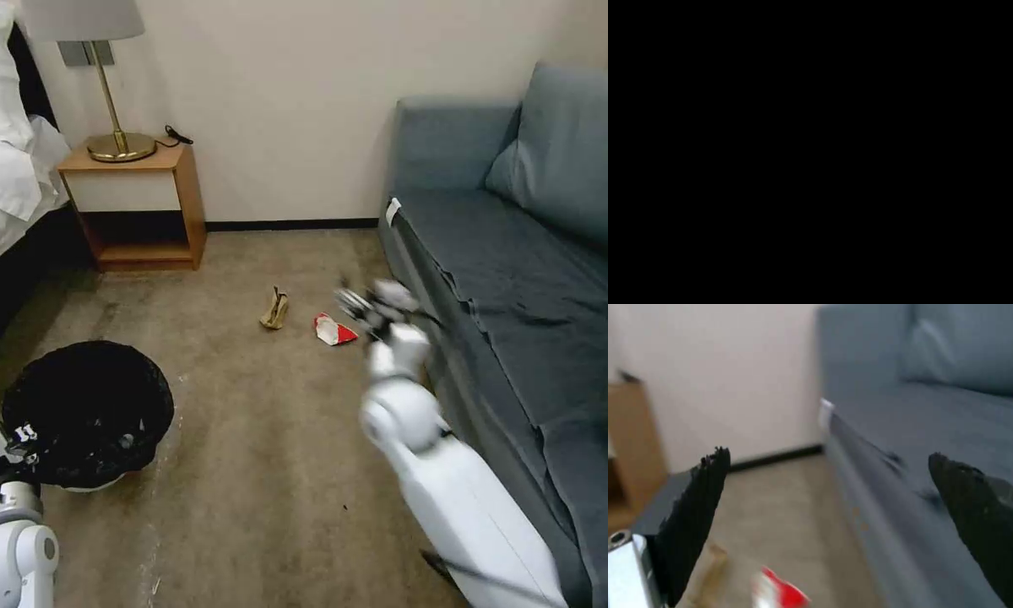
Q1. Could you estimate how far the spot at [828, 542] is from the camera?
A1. 0.837 metres

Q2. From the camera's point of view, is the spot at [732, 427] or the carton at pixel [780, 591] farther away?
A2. The spot at [732, 427]

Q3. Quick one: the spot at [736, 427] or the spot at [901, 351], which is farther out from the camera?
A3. The spot at [736, 427]

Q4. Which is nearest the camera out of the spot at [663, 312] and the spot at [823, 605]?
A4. The spot at [823, 605]

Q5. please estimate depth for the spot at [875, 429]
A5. 0.627 metres

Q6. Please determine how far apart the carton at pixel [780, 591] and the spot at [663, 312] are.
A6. 1.039 metres

